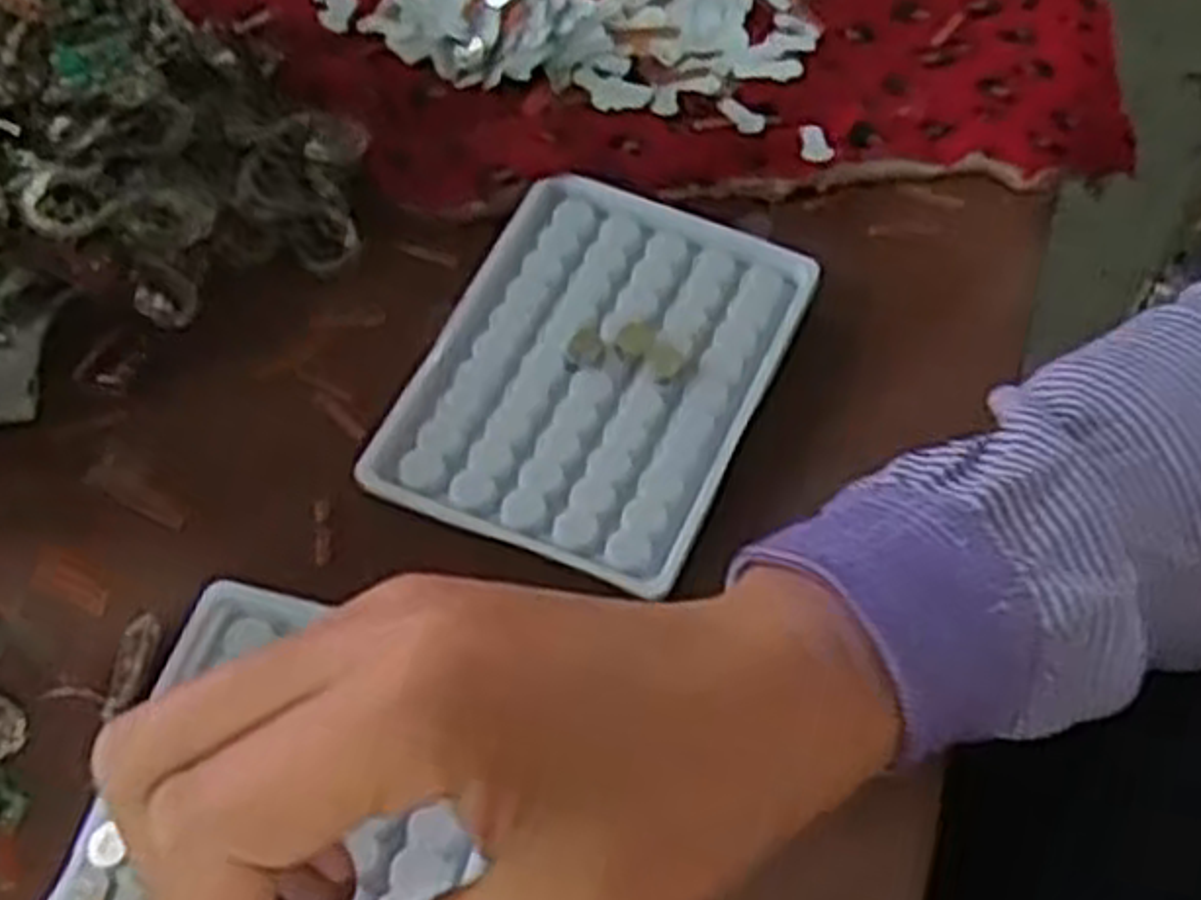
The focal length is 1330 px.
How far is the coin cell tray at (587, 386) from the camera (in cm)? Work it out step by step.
Edge pixels: (668, 206), (506, 546)
Physical size ≈ 11.2 cm
Size in the image = √((668 - 506)² + (546 - 206)²) = 377 px
Depth = focal length × physical size / size in the image = 1330 × 11.2 / 377 = 39.5 cm
